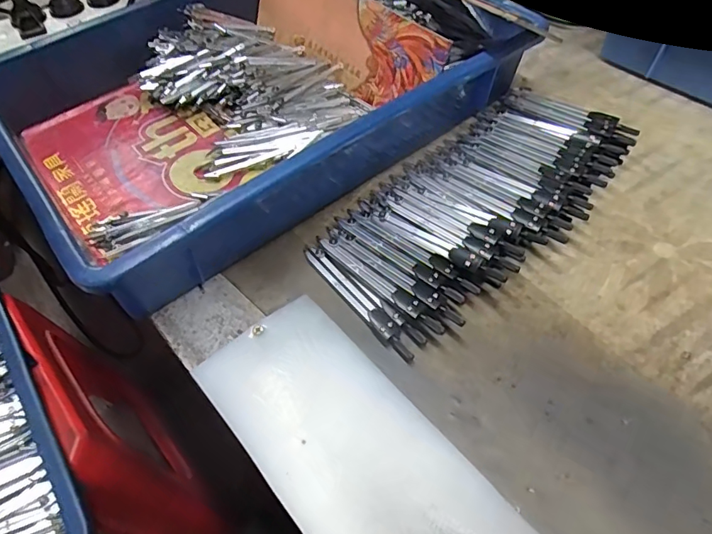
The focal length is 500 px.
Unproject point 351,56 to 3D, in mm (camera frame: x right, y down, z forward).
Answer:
(-5, -195, 458)

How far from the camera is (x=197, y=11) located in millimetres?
459

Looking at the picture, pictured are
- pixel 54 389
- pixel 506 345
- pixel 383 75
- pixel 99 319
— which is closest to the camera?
pixel 506 345

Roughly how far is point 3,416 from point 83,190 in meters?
0.210

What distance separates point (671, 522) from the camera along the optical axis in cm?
28.5

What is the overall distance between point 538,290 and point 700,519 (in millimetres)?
152

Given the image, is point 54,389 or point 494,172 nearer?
point 494,172

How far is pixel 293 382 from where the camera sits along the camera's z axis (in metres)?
0.316

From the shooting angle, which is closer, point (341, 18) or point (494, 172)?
point (494, 172)

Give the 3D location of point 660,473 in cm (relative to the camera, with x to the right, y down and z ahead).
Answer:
(16.9, 11.5, 29.9)

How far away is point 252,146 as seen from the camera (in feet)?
1.380

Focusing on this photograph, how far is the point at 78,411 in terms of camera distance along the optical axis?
491 mm

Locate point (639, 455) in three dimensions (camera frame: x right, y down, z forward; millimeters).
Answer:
(161, 107, 304)

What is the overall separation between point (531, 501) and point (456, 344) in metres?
0.098

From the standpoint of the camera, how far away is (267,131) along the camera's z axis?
0.427 meters

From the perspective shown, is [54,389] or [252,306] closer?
[252,306]

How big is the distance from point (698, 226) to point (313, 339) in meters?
0.307

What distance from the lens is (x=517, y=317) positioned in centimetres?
35.7

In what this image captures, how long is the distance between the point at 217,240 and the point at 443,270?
155 millimetres

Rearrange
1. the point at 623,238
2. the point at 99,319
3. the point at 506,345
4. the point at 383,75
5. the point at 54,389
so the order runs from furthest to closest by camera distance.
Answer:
the point at 99,319 → the point at 54,389 → the point at 383,75 → the point at 623,238 → the point at 506,345

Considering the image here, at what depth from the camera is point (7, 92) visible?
396 millimetres

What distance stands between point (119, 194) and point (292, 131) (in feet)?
0.508

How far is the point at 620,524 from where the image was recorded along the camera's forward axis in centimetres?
28.4
